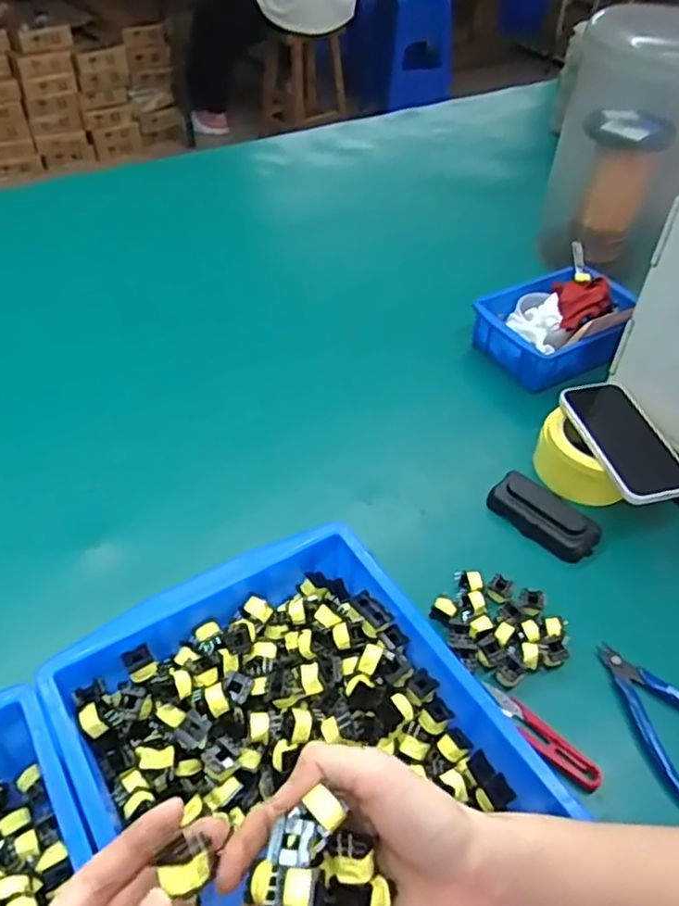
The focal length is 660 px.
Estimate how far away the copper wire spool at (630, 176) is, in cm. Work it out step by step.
Opposite edges: (655, 115), (588, 261)
Real size parallel to the image plane ≈ 22.2 cm
Apparent size = √((655 − 588)² + (261 − 115)²) = 161 px
Distance from the camera = focal length × real size ÷ apparent size = 660 × 22.2 ÷ 161 = 91.0 cm
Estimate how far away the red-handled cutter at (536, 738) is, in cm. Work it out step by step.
Opposite edges: (484, 685), (601, 785)
Real size parallel to the image plane ≈ 11.5 cm
Apparent size = √((601 − 484)² + (785 − 685)²) = 154 px
Distance from the camera = focal length × real size ÷ apparent size = 660 × 11.5 ÷ 154 = 49.3 cm
